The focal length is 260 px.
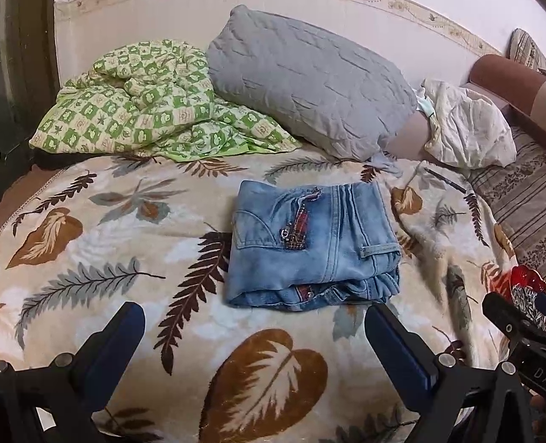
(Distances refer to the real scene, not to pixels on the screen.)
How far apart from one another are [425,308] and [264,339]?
24.1 centimetres

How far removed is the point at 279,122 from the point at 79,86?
0.606 meters

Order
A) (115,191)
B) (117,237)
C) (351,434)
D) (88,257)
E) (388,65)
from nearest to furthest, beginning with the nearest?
(351,434) → (88,257) → (117,237) → (115,191) → (388,65)

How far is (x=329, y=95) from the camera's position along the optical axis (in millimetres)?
571

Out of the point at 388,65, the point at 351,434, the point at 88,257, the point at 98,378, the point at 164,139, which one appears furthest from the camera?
the point at 388,65

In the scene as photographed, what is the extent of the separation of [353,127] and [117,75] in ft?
2.081

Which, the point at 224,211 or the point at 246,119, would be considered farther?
the point at 246,119

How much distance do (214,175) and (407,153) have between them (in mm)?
615

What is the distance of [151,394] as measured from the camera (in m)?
0.195

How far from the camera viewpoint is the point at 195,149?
540mm

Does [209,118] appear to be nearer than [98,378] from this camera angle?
No

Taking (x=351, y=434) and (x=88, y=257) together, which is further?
(x=88, y=257)

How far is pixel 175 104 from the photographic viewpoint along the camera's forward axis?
1.660 ft

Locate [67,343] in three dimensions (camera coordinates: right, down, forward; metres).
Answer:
(-0.233, 0.140, 0.203)

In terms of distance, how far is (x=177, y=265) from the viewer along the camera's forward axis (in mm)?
320

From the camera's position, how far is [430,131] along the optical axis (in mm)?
704

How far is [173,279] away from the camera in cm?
30.3

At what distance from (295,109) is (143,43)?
1.700ft

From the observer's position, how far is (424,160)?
28.93 inches

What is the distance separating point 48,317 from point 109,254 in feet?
0.420

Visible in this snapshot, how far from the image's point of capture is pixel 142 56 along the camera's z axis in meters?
0.562

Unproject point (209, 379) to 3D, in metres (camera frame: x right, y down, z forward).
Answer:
(-0.061, 0.159, 0.220)

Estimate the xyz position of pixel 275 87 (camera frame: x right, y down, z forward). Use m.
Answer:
(0.011, -0.326, 0.572)
